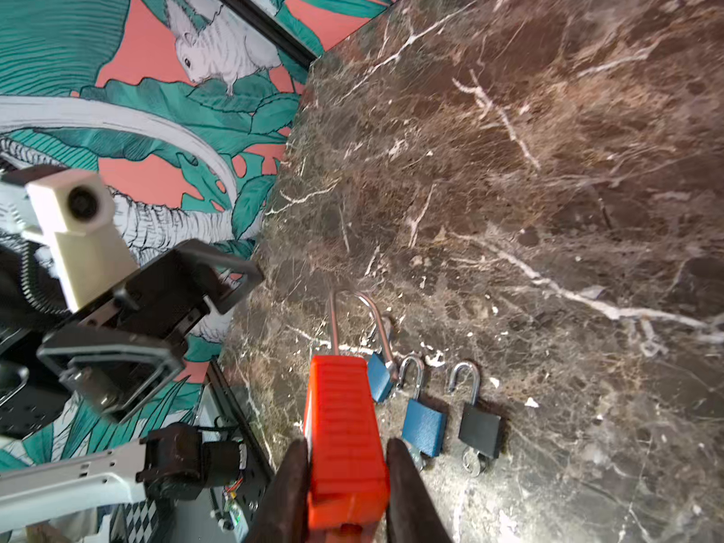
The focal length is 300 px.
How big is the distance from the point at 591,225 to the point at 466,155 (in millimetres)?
137

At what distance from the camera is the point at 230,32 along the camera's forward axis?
0.657 meters

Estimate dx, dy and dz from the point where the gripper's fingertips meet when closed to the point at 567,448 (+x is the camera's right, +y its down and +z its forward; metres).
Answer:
(0.140, 0.055, 0.112)

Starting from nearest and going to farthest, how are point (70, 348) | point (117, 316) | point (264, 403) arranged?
point (70, 348) → point (117, 316) → point (264, 403)

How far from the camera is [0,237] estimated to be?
483mm

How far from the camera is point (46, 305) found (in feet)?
0.717

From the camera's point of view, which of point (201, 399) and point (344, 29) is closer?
point (344, 29)

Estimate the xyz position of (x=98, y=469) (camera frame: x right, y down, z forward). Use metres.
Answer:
(-0.341, 0.240, 0.364)

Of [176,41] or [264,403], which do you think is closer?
[264,403]

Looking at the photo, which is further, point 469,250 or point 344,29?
point 344,29

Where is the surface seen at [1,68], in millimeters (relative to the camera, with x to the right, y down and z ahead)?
(-577, -305, 461)

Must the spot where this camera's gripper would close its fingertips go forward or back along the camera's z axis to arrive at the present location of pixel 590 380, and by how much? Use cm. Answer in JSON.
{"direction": "forward", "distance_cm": 11.3}

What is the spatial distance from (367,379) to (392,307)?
24.5 centimetres

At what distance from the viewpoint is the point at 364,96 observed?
0.506m

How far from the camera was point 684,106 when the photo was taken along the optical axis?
0.211 metres

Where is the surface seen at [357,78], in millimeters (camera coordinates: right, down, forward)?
(-10, -312, 538)

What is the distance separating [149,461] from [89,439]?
40.0cm

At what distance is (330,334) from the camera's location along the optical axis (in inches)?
16.36

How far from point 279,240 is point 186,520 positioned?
0.576 metres

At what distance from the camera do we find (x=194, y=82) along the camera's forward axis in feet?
2.059

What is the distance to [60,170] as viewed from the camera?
0.583 feet

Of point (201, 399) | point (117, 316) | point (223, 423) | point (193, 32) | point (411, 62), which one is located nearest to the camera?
point (117, 316)

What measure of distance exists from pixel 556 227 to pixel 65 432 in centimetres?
92.2

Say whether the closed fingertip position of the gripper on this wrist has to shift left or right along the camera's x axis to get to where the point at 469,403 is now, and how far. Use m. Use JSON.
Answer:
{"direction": "right", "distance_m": 0.095}

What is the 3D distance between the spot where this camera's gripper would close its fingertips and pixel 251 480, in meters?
0.468

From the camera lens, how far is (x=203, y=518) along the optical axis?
21.33 inches
